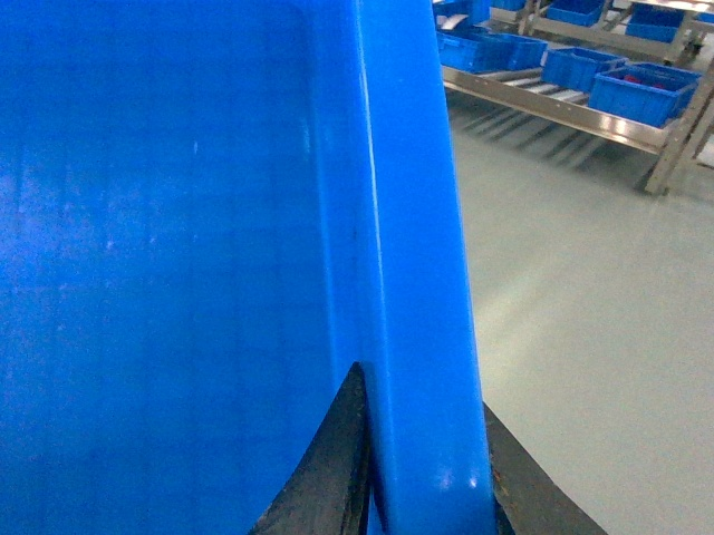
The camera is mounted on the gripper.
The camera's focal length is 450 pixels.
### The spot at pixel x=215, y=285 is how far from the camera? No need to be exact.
9 in.

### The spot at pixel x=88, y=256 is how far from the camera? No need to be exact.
9 in.

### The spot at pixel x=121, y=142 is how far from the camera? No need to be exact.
9 in.

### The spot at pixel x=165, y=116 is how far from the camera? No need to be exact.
9 in.

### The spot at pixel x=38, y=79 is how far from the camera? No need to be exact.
9 in.

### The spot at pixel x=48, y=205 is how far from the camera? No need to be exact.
9 in.

